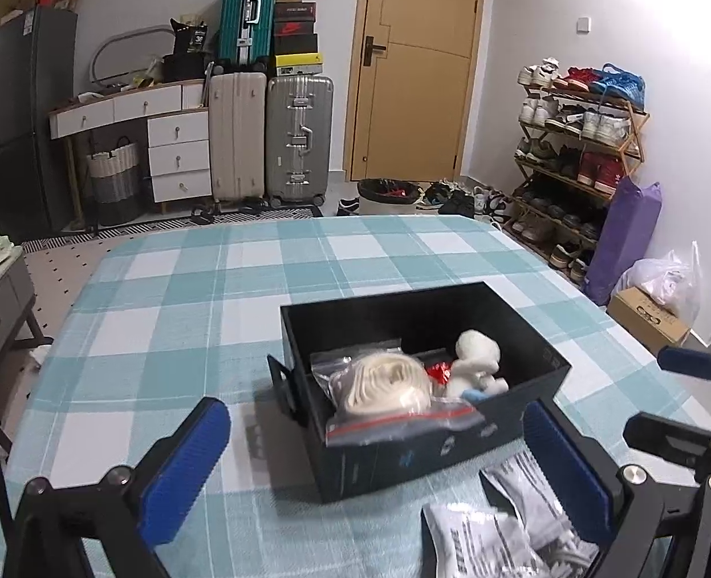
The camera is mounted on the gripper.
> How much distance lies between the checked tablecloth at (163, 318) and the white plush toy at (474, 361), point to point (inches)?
12.2 in
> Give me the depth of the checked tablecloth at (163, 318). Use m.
0.337 m
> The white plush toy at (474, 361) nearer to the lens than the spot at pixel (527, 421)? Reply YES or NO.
NO
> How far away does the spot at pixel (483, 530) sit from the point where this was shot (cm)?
16.3 cm
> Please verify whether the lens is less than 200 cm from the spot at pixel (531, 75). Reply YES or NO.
YES
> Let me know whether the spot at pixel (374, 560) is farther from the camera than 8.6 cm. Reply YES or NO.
YES
